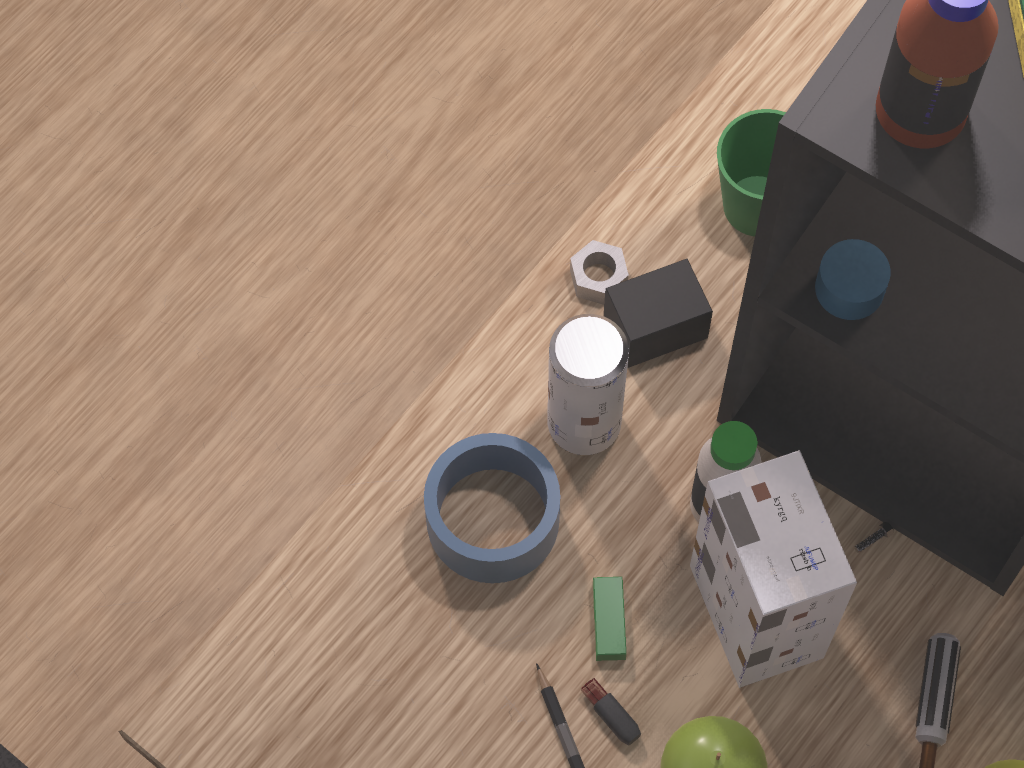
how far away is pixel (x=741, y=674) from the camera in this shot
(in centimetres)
That's 150cm.
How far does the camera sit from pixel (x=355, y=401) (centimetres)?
249cm or so.
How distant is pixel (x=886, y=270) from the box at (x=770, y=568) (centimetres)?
approx 20cm
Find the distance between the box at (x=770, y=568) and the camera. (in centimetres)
Its depth is about 138cm.
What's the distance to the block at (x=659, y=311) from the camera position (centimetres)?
158cm, roughly.
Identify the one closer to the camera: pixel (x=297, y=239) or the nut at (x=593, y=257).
The nut at (x=593, y=257) is the nearer one.
